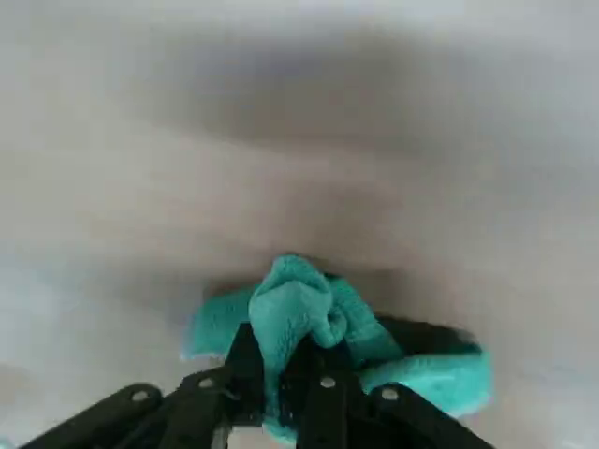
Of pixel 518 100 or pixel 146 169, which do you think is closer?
pixel 518 100

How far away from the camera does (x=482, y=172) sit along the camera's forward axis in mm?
136

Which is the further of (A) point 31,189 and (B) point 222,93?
(A) point 31,189

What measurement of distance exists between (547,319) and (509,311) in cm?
1.8

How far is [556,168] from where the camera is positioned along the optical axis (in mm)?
133

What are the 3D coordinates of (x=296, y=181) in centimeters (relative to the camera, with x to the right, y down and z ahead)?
(-0.2, -1.9, 14.4)

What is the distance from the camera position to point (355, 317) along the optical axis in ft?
0.488

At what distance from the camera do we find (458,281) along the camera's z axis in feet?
0.526

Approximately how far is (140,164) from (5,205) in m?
0.072

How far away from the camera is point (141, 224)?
0.528 ft

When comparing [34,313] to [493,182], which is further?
[34,313]

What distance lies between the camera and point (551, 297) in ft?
0.526

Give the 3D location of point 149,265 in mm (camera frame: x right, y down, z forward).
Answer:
(-73, 18, 172)

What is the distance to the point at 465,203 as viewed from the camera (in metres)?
0.142

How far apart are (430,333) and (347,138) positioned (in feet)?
0.335

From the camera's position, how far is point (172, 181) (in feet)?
0.489

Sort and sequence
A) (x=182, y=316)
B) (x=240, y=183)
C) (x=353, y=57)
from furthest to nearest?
(x=182, y=316) > (x=240, y=183) > (x=353, y=57)

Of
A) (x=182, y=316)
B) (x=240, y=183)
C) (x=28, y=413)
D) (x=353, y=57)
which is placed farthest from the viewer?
(x=28, y=413)

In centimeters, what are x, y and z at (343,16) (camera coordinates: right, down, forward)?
(1.3, -6.8, 11.5)

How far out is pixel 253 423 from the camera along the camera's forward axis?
11.0 centimetres

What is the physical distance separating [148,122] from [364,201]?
0.089 meters

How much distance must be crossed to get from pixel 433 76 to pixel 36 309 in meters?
0.222

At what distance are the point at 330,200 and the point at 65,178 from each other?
113mm
